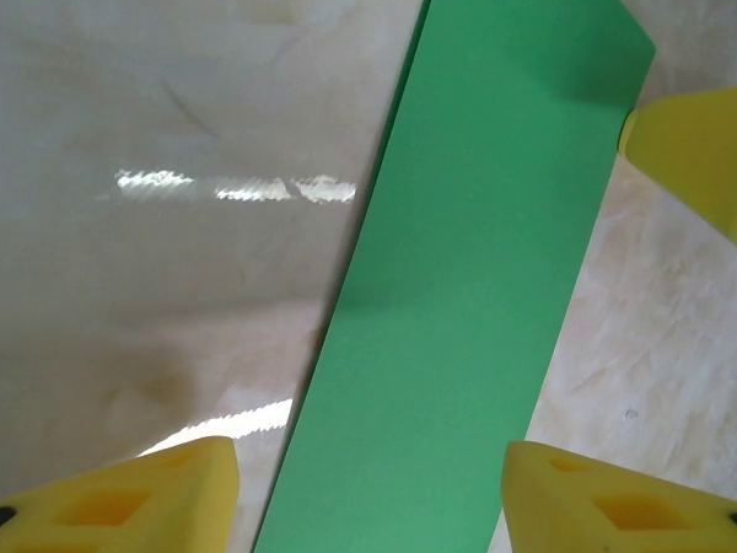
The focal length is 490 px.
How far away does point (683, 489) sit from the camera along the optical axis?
0.07 meters

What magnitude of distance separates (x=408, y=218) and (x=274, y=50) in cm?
4.9

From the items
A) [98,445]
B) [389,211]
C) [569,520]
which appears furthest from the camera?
[389,211]

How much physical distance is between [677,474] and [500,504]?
17.4 cm

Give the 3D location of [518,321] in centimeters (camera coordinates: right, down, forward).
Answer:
(4.9, 1.5, 15.7)

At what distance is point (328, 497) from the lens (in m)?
0.13

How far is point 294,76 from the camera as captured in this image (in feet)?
0.32

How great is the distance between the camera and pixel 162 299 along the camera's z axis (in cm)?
9.2

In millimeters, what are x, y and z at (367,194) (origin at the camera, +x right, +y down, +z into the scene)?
(0, -19, 113)

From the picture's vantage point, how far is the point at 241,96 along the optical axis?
0.09 m

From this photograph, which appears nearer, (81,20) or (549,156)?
(81,20)

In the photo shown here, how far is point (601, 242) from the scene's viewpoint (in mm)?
174

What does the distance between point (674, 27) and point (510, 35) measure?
0.09 m

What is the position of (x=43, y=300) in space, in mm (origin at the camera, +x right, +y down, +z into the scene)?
(-55, 4, 81)

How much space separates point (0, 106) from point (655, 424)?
28.4cm

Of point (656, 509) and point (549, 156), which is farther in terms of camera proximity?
point (549, 156)

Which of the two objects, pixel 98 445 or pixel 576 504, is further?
pixel 98 445

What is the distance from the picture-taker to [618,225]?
17.7 centimetres

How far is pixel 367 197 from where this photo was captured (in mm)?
113

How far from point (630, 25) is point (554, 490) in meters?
0.15

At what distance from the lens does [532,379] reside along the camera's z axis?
17.0cm

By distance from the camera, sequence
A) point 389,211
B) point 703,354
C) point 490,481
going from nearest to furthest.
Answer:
point 389,211
point 490,481
point 703,354

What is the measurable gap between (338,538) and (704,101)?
16.0 cm
